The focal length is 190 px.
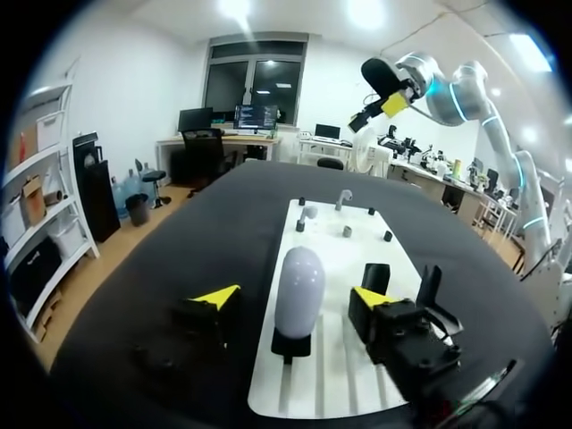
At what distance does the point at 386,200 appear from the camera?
15.97 inches

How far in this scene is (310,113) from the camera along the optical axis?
2401mm

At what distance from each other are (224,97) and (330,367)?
3367 millimetres

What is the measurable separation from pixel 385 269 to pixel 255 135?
7.673ft

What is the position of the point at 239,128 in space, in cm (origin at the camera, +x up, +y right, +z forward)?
(116.2, -70.1, 215.2)

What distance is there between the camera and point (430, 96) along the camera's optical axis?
0.945ft

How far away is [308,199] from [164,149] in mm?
2712

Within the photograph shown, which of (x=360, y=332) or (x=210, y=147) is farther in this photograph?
(x=210, y=147)

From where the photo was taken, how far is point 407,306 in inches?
2.64

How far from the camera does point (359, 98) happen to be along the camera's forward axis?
2.21 m

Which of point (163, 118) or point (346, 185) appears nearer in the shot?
point (346, 185)

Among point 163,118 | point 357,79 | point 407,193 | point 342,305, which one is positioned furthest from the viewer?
point 357,79

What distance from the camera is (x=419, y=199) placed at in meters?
0.47

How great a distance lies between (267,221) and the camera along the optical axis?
259 millimetres

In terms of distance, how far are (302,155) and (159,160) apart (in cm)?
200.4

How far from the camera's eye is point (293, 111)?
2.53 m

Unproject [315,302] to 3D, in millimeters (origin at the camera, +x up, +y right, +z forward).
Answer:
(-41, 10, 86)
